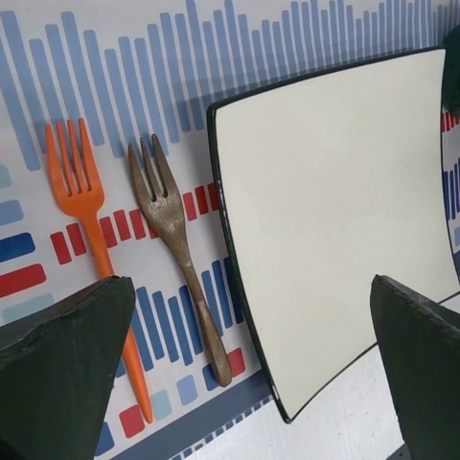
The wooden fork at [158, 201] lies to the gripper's left.
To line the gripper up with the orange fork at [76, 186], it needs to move 0.087 m left.
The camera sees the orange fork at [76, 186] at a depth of 0.206 m.
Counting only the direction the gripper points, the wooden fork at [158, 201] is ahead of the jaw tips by 0.078 m.
